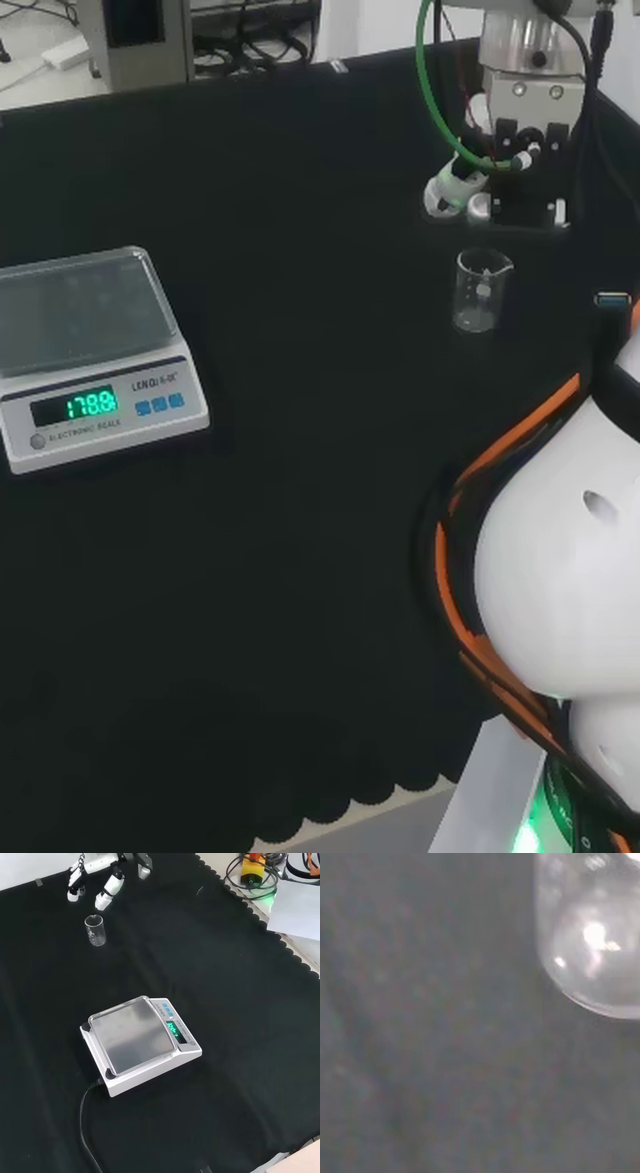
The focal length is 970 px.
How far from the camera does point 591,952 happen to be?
0.805 feet

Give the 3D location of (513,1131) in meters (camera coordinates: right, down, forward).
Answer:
(0.009, 0.030, 0.250)

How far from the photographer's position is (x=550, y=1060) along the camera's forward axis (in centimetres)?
26.0

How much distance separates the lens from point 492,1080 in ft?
0.845

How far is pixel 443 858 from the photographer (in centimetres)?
29.7

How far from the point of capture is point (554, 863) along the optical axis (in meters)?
0.224

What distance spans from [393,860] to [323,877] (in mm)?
22

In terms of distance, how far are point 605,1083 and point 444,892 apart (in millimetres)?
78

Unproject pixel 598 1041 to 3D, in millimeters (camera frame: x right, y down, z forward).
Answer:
(32, 8, 263)

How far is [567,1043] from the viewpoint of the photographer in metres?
0.263

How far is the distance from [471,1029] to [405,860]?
0.210ft

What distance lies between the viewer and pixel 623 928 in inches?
9.07

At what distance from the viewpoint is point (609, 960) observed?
0.245 meters

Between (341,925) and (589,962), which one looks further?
(341,925)

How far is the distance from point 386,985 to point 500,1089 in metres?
0.046

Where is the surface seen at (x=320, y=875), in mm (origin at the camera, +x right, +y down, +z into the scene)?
(-49, -42, 296)

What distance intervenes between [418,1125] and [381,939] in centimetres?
6.1

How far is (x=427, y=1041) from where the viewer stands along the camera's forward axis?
0.868 feet
